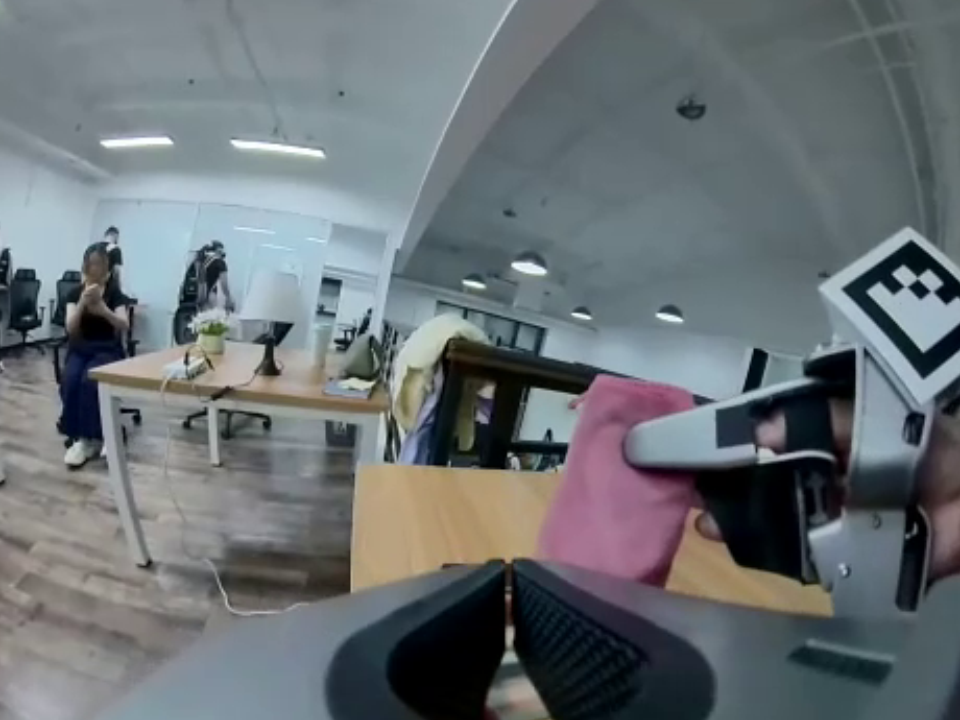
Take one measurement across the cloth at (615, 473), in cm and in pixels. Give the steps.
Real span: about 8.2 cm
Edges: (565, 460), (702, 498)
Span in the image = sqrt((702 - 565)^2 + (498 - 460)^2) = 142 px
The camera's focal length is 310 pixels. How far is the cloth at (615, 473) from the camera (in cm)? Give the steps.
Depth = focal length * real span / span in the image = 310 * 8.2 / 142 = 17.9 cm
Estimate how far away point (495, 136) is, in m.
2.90
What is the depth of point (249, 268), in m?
3.54
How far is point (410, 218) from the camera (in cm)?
299.6
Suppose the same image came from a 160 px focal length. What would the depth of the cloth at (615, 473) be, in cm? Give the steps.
Depth = focal length * real span / span in the image = 160 * 8.2 / 142 = 9.2 cm
